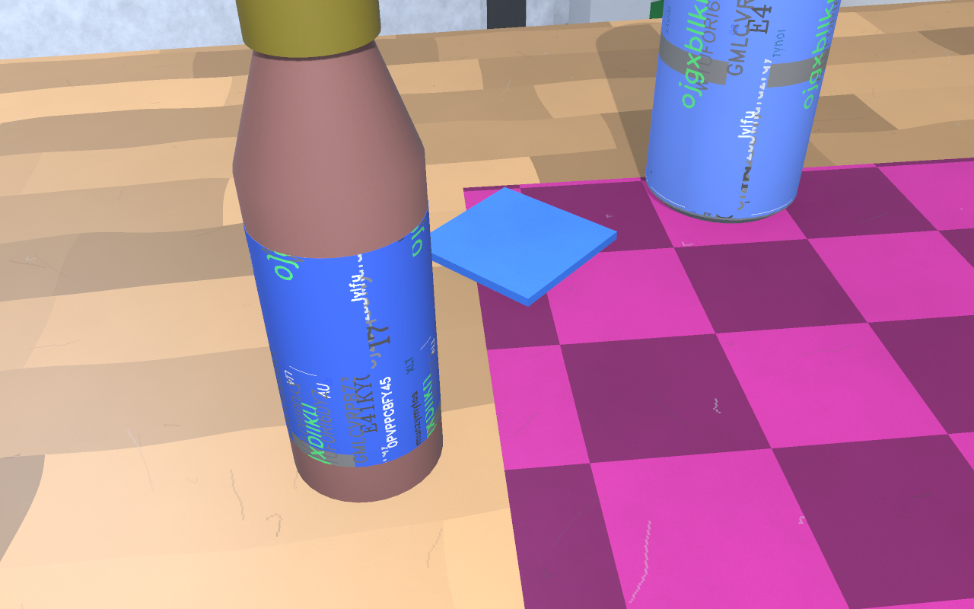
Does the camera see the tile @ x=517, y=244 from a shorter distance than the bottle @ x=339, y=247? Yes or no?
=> No
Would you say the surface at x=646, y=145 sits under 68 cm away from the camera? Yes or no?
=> Yes
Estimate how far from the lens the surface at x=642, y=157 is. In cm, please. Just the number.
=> 41.6
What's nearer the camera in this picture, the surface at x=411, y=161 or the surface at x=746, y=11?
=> surface at x=411, y=161
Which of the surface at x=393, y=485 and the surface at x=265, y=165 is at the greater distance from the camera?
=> surface at x=393, y=485
